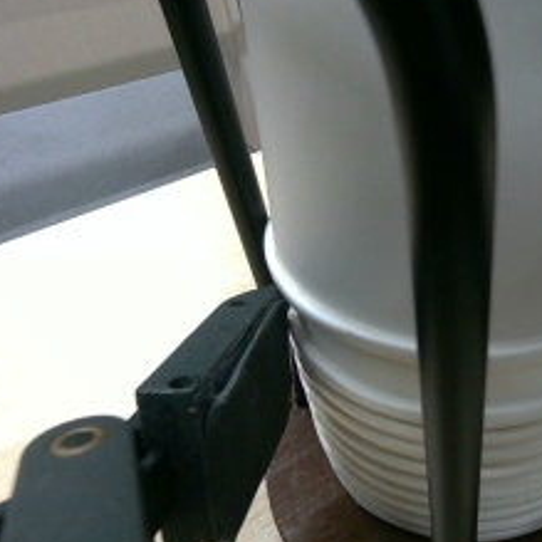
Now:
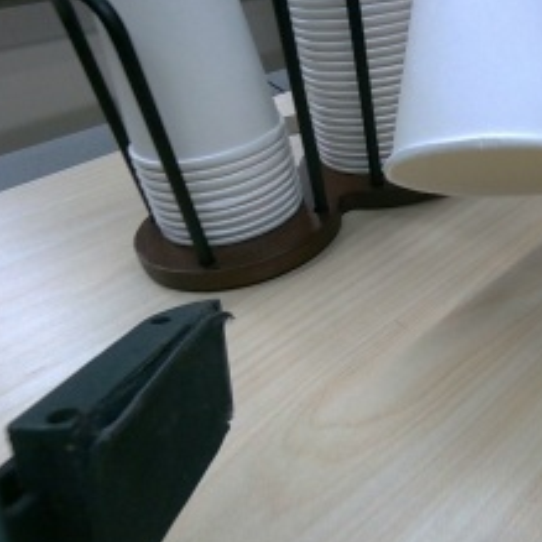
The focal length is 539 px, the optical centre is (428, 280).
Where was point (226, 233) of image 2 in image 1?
[496, 531]
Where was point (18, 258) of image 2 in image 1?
[42, 422]
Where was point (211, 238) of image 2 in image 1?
[460, 538]
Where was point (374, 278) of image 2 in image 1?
out of view
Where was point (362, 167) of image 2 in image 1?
out of view
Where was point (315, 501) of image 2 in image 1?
out of view
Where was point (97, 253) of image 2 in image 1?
hidden
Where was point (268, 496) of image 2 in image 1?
out of view
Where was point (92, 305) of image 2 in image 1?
out of view
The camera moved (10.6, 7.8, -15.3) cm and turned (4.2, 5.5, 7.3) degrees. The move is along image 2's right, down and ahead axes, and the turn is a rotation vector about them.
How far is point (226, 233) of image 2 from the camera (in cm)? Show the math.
In image 1: (496, 531)
Lens distortion: small
Corrected for the turn = (496, 531) rotated by (-4.2, -5.5, -7.3) degrees = (480, 570)
Parallax in y = 570 − 233 = 337 px
Pixels from centre = 570 − 280 = 290 px
Depth = (focal length × move down − pixels from centre × move ahead) / parallax = (539 × 7.8 − 290 × (-15.3)) / 337 = (4204.2 − (-4437)) / 337 = 8641.2 / 337 = 25.6 cm
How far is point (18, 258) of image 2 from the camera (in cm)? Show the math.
In image 1: (42, 422)
Lens distortion: small
Corrected for the turn = (42, 422) rotated by (-4.2, -5.5, -7.3) degrees = (-28, 535)
Parallax in y = 535 − 258 = 277 px
Pixels from centre = 535 − 280 = 255 px
Depth = (focal length × move down − pixels from centre × move ahead) / parallax = (539 × 7.8 − 255 × (-15.3)) / 277 = (4204.2 − (-3901.5)) / 277 = 8105.7 / 277 = 29.3 cm
